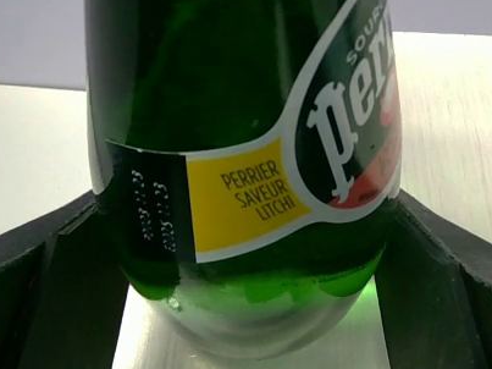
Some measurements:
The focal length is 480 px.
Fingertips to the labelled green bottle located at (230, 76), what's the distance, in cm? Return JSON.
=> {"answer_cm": 7}
